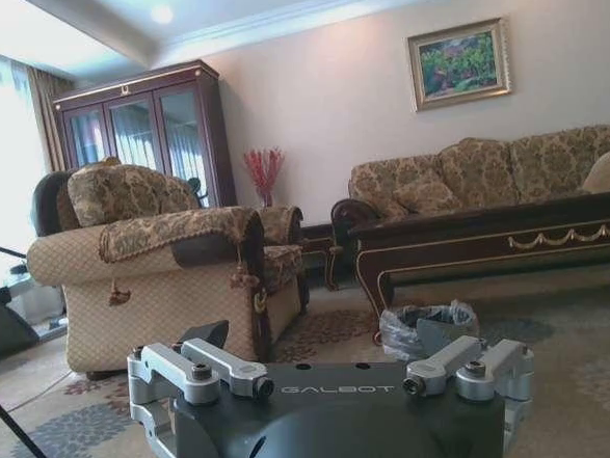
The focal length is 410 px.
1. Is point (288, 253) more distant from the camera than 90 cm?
yep
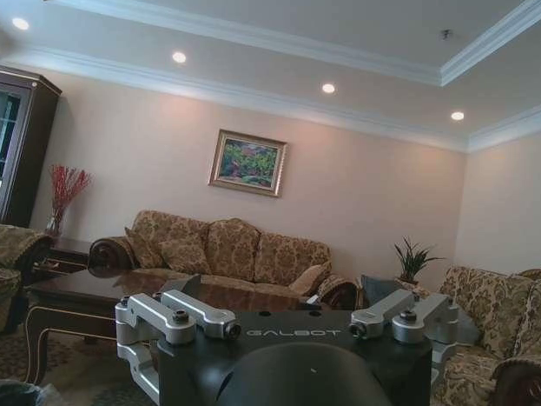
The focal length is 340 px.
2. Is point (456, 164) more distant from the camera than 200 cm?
yep
